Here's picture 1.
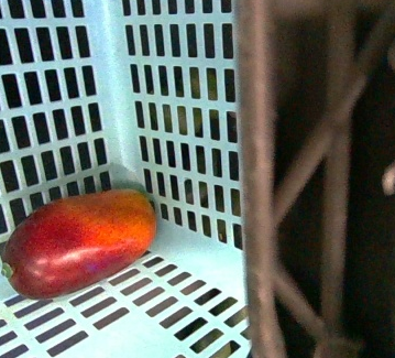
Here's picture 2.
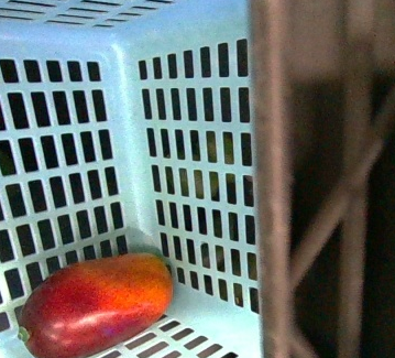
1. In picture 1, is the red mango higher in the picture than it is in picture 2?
yes
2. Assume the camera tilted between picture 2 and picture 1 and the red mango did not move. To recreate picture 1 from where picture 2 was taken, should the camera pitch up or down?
down
